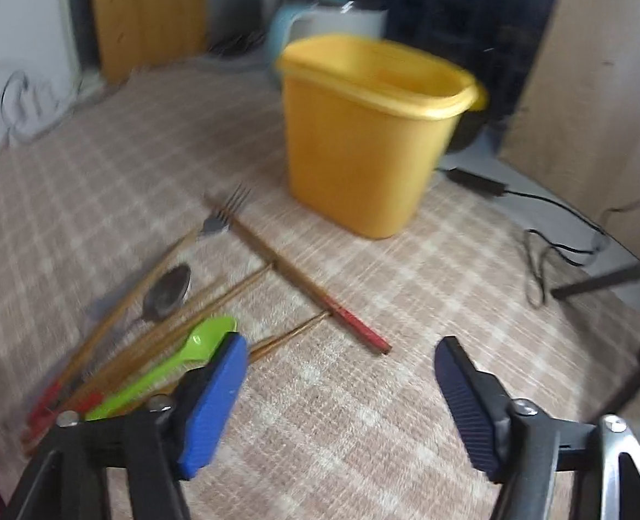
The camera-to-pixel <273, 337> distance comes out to 23.4 centimeters.
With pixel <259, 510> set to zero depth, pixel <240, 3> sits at 42.3 centimeters.
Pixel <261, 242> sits 28.2 centimeters from the camera.
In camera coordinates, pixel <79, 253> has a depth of 26.2 centimeters.
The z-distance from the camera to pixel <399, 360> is 22.9 centimeters.
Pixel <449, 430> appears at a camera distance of 19.6 centimeters.
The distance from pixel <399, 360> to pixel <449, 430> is 6.3 centimeters.
